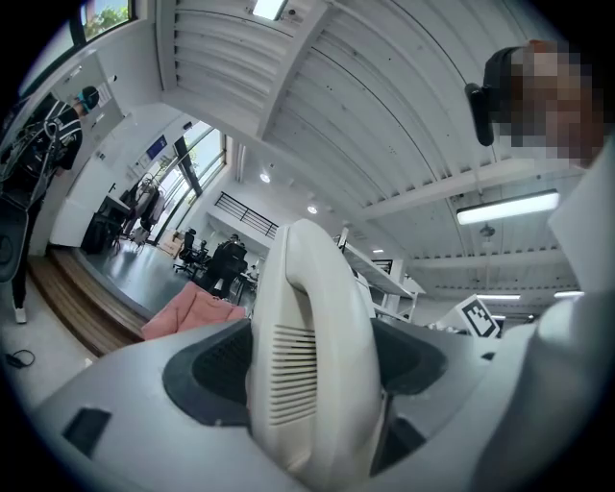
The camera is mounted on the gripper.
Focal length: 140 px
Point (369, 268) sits 1.70 meters from the camera.
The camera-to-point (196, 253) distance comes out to 3.34 meters.
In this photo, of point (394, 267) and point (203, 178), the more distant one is point (203, 178).
